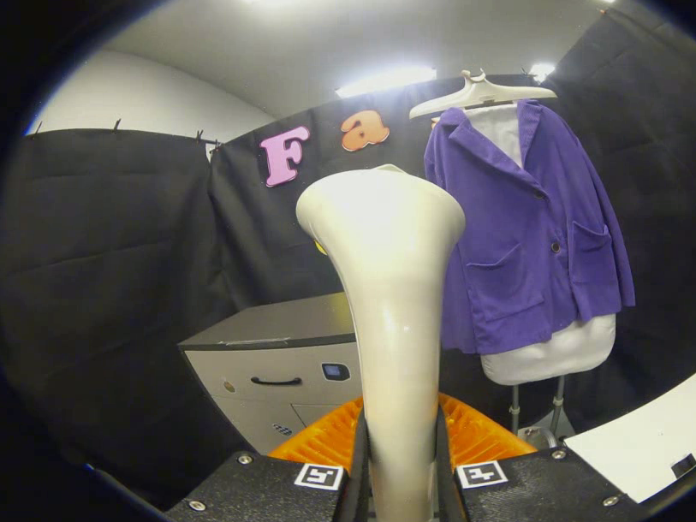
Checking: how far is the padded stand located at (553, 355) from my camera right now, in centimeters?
~39.6 centimeters

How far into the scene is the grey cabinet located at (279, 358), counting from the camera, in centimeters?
~44.0 centimeters

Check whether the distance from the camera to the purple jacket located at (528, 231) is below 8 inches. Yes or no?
no

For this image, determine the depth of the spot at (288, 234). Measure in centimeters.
~116.1 centimeters

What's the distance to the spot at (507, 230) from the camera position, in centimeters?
~44.3 centimeters

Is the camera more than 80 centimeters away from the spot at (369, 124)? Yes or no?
yes

